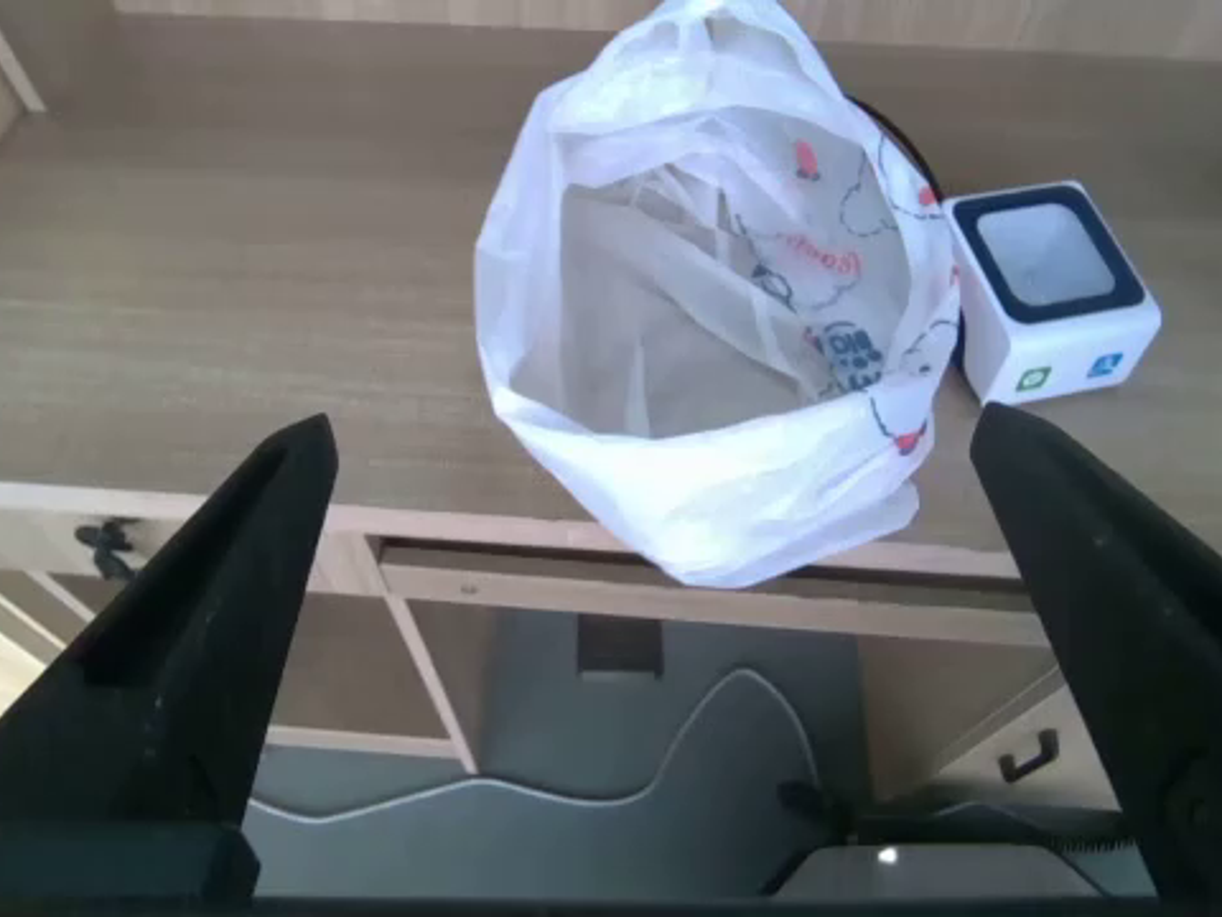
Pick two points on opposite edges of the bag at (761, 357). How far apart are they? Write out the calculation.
Physical span ≈ 29.4 cm
Edge pixels: (542, 93), (902, 526)
Span in the image = √((902 - 542)² + (526 - 93)²) = 563 px
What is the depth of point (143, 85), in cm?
62.1
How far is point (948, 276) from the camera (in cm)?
42.4
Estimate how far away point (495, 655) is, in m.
1.051
